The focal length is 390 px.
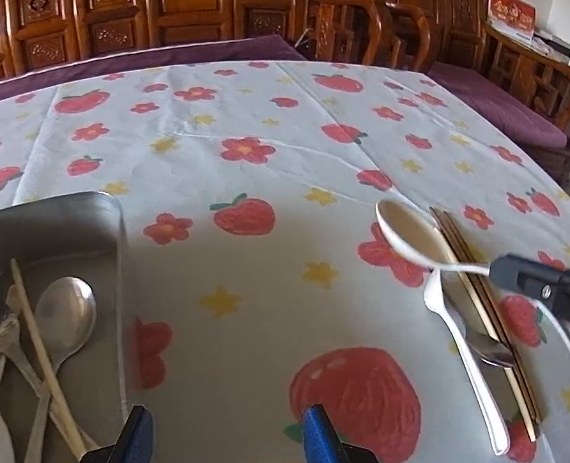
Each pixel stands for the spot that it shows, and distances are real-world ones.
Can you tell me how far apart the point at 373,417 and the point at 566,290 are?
0.420 ft

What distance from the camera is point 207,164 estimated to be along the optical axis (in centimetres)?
36.9

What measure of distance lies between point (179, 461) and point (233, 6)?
1286 millimetres

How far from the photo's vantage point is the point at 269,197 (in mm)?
336

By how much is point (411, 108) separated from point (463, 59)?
1.146m

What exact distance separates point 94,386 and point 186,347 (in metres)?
0.059

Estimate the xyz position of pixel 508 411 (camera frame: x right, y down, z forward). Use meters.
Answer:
(0.153, 0.107, 0.209)

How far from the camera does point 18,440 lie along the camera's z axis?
6.00 inches

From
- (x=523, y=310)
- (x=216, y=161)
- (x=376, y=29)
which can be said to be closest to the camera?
(x=523, y=310)

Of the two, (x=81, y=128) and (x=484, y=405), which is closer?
(x=484, y=405)

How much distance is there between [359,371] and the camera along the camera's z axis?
221mm

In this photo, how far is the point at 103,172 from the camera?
1.143 feet

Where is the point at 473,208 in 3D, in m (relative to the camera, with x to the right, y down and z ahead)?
(0.195, -0.032, 0.377)

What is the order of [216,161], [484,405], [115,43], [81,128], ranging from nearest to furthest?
[484,405]
[216,161]
[81,128]
[115,43]

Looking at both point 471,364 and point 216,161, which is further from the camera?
point 216,161

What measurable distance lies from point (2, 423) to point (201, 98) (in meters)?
0.447

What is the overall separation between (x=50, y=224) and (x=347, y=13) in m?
0.884

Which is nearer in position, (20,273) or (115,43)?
(20,273)

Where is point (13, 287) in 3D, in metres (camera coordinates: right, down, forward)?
(-0.185, 0.030, 0.221)

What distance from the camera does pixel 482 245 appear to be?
13.13 inches

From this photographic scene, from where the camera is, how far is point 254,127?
0.438 metres

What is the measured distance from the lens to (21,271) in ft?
0.792

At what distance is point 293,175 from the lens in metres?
0.368
